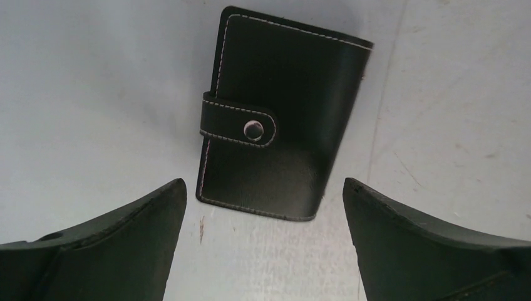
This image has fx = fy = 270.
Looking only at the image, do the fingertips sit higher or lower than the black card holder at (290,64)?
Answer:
lower
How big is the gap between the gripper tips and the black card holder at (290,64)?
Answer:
65 millimeters
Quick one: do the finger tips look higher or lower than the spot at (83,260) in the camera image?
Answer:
higher
